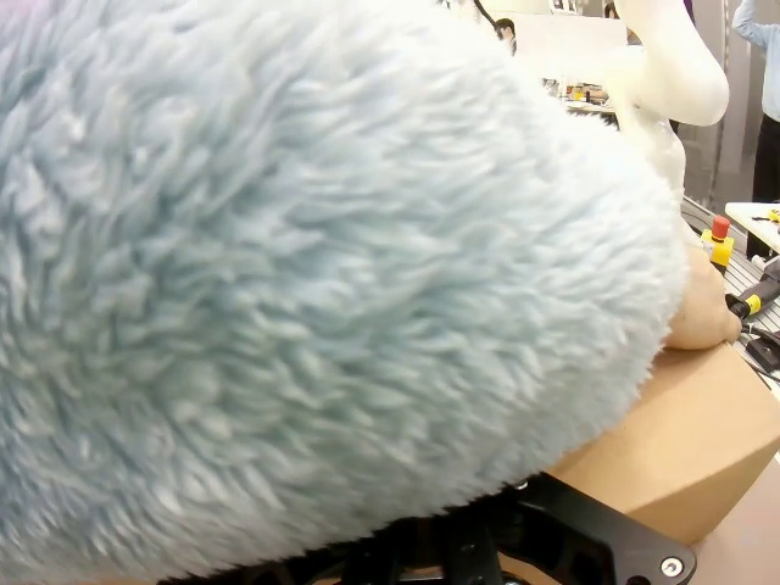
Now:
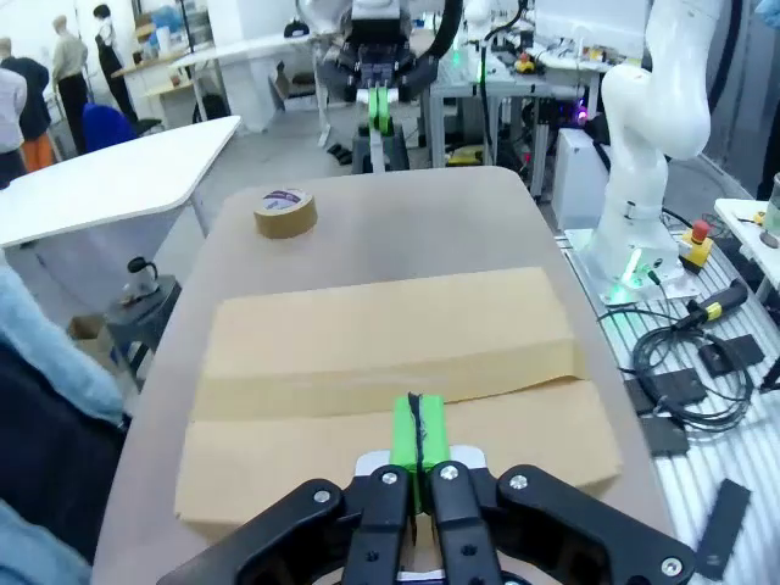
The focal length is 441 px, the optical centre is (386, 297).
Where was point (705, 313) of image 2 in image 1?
[746, 306]
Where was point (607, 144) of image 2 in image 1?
hidden
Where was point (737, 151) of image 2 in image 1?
[723, 189]
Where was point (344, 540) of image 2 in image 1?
on the gripper
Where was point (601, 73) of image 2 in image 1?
[586, 111]
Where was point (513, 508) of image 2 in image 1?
on the gripper
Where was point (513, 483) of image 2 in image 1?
on the gripper
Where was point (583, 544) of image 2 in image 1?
on the gripper
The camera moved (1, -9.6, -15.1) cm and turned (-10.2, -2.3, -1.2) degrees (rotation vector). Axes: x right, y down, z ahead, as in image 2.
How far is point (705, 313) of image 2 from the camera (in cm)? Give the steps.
Match in image 1: (746, 306)
Lens distortion: too large to triangulate
Depth by eye ≈ 65.5 cm
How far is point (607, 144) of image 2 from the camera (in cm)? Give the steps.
Match in image 1: hidden, so can't triangulate
Depth by eye ≈ 186.8 cm
